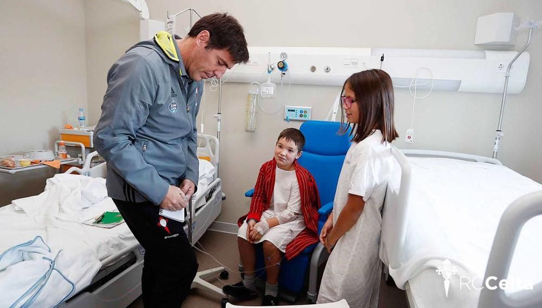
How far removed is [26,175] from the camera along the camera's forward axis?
2682 mm

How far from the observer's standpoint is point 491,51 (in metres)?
2.22

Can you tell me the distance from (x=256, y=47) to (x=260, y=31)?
0.56 feet

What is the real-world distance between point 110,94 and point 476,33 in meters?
2.60

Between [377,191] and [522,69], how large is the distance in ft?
6.23

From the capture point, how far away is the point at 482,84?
7.32 feet

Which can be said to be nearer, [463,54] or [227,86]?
[463,54]

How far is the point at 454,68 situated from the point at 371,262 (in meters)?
1.80

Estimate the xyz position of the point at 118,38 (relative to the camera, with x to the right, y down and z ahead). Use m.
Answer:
(-1.57, -1.19, 2.98)

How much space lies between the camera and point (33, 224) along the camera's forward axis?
144 cm

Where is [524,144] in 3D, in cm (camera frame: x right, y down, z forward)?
(201, -8, 229)

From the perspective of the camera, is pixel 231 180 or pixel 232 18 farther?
pixel 231 180

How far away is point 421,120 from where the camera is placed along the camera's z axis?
2434 millimetres

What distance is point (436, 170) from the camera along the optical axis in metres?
1.84

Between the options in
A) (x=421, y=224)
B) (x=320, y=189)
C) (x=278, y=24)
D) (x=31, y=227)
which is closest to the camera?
(x=421, y=224)

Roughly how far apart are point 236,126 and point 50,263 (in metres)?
1.88

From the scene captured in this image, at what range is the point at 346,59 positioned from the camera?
2.39 m

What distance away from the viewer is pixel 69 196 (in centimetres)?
172

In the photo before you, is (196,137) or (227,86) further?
(227,86)

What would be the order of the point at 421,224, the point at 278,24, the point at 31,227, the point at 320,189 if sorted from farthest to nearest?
the point at 278,24 > the point at 320,189 > the point at 31,227 > the point at 421,224

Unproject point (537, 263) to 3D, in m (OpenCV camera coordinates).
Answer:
(0.65, 0.27, 0.71)

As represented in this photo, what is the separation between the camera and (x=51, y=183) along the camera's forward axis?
1845mm

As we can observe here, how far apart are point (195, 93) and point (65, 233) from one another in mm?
906
